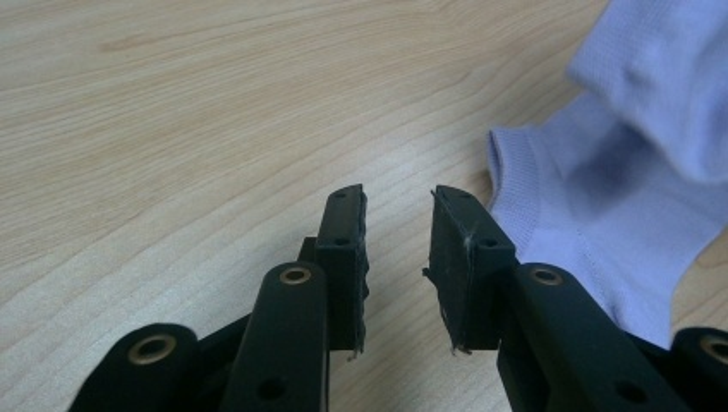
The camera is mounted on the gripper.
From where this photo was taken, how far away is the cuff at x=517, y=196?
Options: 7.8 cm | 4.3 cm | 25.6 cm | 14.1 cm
14.1 cm
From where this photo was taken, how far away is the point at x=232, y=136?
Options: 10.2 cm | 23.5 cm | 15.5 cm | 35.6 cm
15.5 cm
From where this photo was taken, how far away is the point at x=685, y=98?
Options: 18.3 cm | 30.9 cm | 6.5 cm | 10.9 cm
10.9 cm
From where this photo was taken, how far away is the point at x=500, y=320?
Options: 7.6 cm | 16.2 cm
7.6 cm
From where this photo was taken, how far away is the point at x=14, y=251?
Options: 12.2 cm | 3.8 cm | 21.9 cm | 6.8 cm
12.2 cm
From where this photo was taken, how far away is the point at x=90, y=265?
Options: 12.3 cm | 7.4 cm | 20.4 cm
12.3 cm
